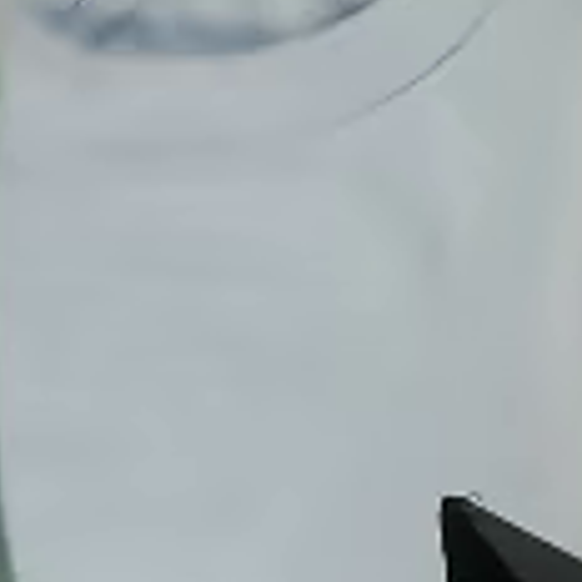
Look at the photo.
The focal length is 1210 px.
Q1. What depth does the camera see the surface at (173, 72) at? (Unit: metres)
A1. 0.282 m

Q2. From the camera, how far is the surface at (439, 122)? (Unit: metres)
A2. 0.319 m

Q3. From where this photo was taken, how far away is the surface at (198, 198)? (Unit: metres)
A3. 0.292 m

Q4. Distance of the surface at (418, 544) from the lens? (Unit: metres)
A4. 0.355 m

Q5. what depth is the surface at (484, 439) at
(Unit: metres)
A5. 0.356 m

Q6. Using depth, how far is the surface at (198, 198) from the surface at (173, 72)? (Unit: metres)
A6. 0.030 m

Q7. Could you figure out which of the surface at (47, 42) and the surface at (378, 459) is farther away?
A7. the surface at (378, 459)

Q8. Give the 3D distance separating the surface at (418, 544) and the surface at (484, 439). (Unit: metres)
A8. 0.037 m

